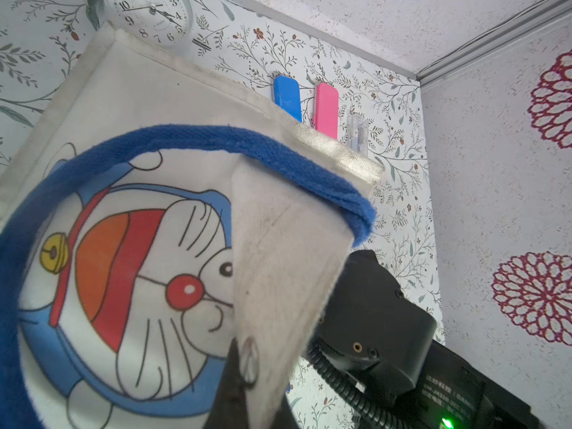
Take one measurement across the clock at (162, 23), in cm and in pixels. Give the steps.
Actual size ≈ 8.9 cm
Endpoints: (114, 23), (191, 23)
Size in pixels = 191 - 114 = 77 px
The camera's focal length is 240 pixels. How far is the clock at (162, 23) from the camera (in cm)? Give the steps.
Distance = focal length × actual size / size in pixels = 240 × 8.9 / 77 = 27.7 cm
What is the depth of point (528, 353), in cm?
52.0
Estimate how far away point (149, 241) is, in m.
0.138
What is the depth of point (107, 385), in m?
0.115
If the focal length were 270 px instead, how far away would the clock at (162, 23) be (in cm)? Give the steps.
Distance = focal length × actual size / size in pixels = 270 × 8.9 / 77 = 31.2 cm
